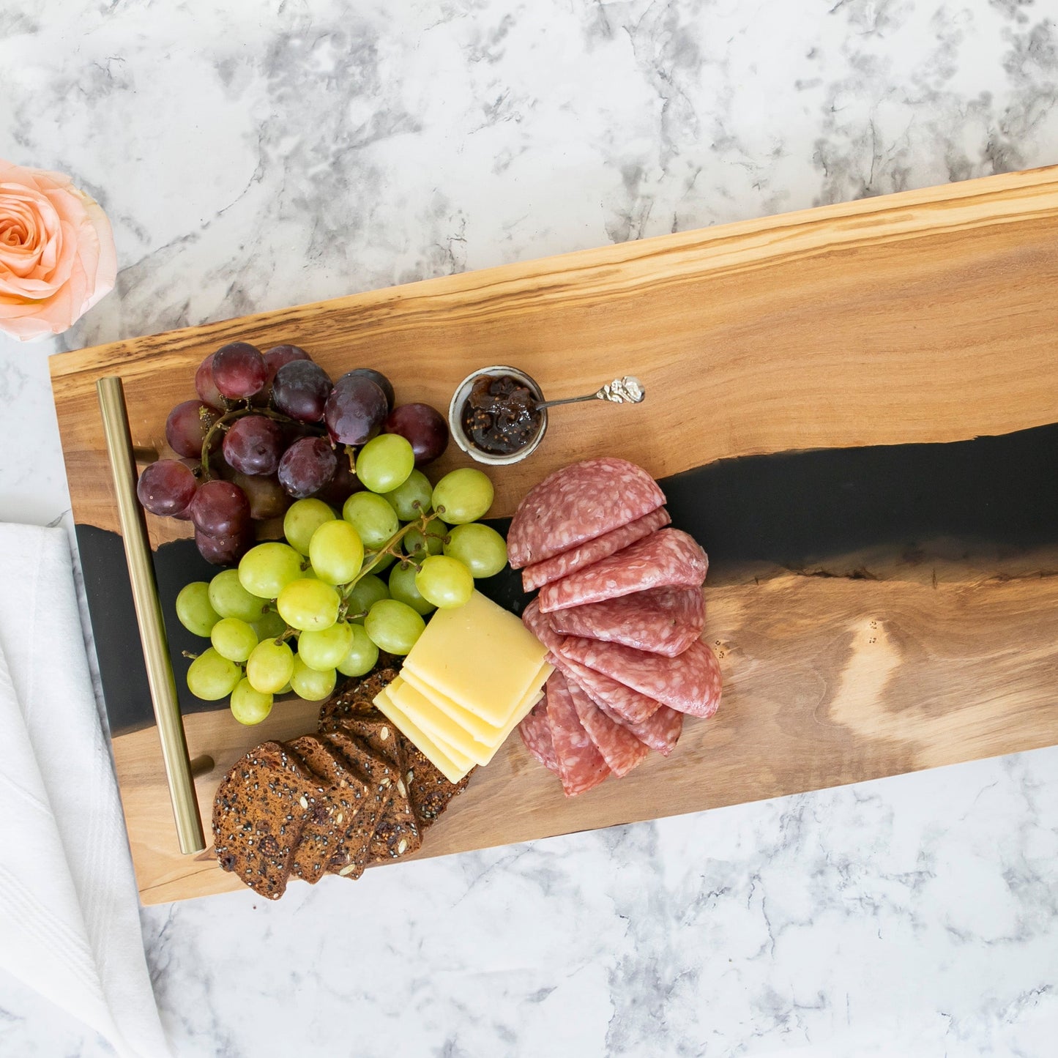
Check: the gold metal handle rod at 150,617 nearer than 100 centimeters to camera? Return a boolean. true
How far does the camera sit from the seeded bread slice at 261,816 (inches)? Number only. 19.7
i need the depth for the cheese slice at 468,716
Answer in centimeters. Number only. 49.8
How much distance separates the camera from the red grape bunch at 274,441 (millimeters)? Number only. 484
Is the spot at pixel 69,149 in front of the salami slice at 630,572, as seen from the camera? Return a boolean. false
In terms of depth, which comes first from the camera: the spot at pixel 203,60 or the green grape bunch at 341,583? green grape bunch at 341,583
